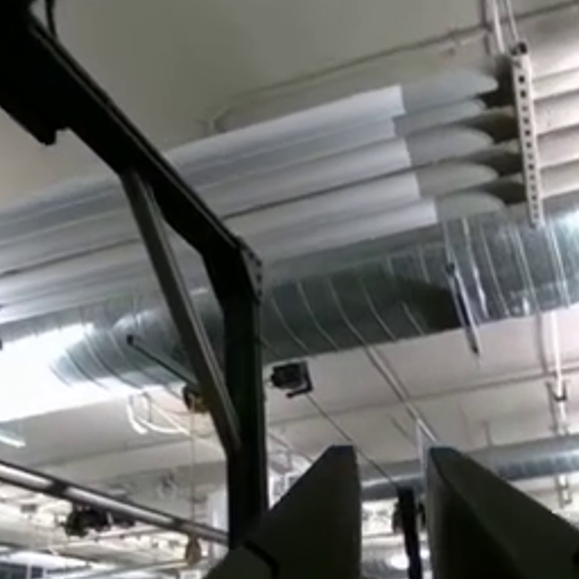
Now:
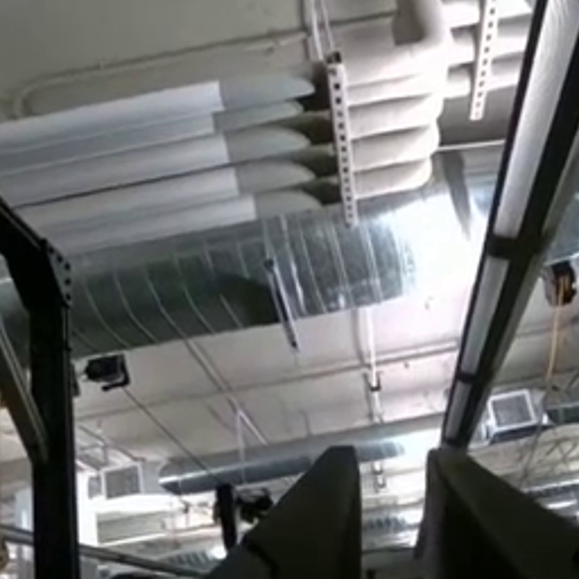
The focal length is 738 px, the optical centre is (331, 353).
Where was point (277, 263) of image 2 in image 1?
[458, 267]
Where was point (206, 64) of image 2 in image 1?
[389, 69]
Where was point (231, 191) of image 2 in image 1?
[413, 195]
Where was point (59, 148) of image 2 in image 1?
[249, 161]
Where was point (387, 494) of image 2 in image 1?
[573, 510]
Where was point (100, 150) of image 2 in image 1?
[286, 161]
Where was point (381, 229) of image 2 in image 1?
[568, 228]
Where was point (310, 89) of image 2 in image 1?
[494, 84]
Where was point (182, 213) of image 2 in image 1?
[364, 220]
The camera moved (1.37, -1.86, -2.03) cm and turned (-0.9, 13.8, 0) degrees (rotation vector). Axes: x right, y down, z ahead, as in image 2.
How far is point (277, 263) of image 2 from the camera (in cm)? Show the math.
In image 1: (458, 267)
Lens distortion: small
Corrected for the turn = (458, 267) rotated by (0.9, -13.8, 0) degrees = (279, 256)
Shift in y = 256 − 263 = -7 px, too small to triangulate
Depth ≈ 268.5 cm
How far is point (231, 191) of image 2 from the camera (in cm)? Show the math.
In image 1: (413, 195)
Lens distortion: small
Corrected for the turn = (413, 195) rotated by (0.9, -13.8, 0) degrees = (234, 182)
Shift in y = 182 − 191 = -9 px, too small to triangulate
Depth ≈ 217.0 cm
